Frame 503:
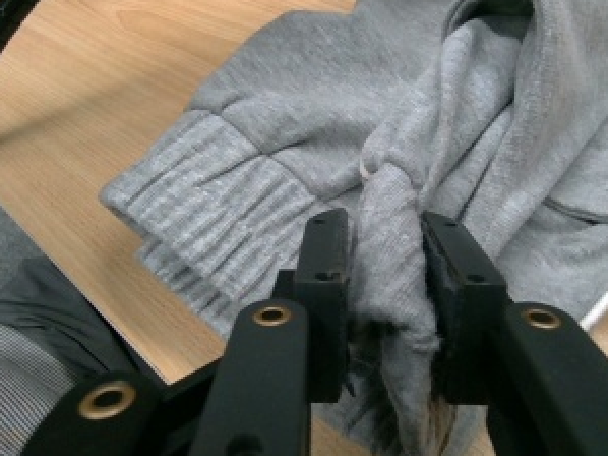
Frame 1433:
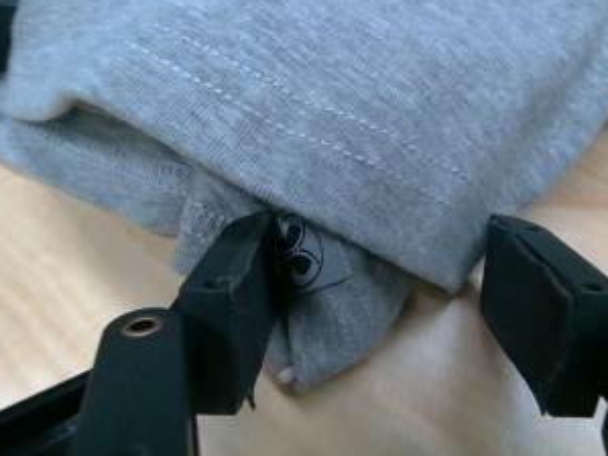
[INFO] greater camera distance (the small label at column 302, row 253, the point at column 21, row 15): point at column 21, row 15
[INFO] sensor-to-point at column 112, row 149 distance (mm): 109
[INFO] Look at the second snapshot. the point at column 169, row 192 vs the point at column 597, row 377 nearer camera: point at column 597, row 377
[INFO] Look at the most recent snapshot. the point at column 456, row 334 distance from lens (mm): 101
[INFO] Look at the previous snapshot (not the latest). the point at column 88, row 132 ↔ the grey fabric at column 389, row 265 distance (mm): 204
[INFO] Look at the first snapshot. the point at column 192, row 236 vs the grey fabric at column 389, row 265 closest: grey fabric at column 389, row 265
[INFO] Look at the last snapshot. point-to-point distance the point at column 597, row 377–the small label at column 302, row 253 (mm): 55
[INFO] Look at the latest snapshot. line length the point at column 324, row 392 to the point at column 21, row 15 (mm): 122
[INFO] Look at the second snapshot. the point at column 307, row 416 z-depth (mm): 95
